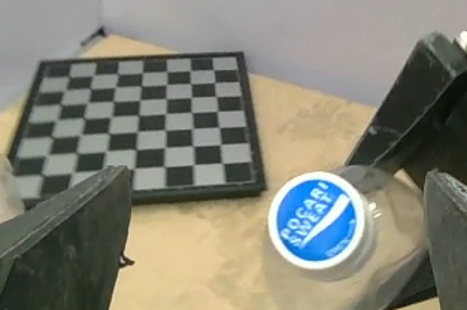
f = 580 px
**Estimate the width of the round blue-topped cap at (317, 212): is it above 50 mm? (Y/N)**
N

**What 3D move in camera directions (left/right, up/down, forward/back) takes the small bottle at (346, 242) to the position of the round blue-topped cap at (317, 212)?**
Left: 8 mm, up: 8 mm, forward: 4 mm

